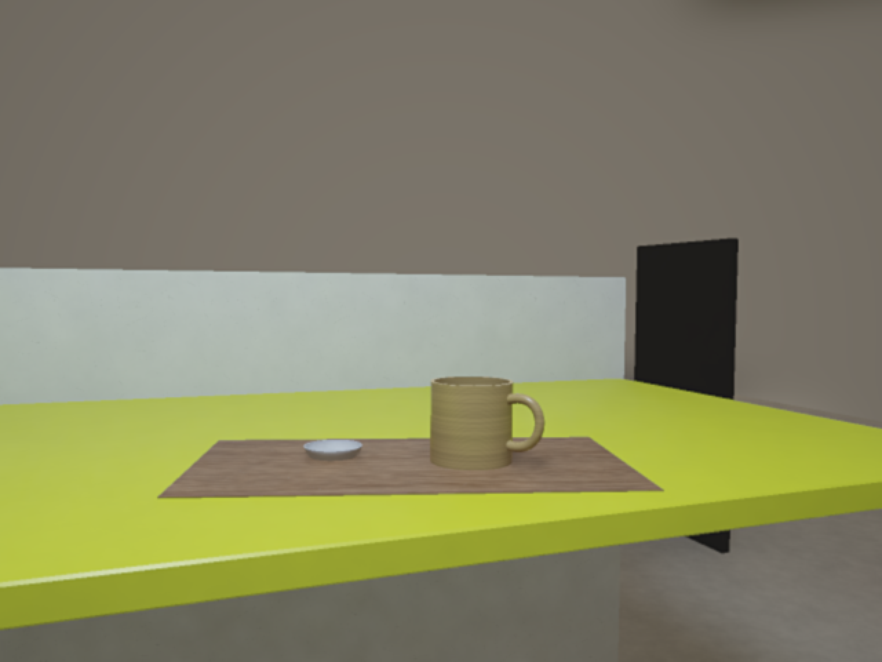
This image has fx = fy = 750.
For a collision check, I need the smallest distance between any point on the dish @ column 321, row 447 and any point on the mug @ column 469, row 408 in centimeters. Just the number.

7.2

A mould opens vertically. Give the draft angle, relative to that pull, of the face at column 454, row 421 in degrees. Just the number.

0

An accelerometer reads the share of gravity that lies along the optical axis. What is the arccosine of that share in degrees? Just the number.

87

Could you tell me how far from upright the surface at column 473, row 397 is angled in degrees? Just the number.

0

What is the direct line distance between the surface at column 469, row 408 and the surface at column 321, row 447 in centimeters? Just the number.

18.0

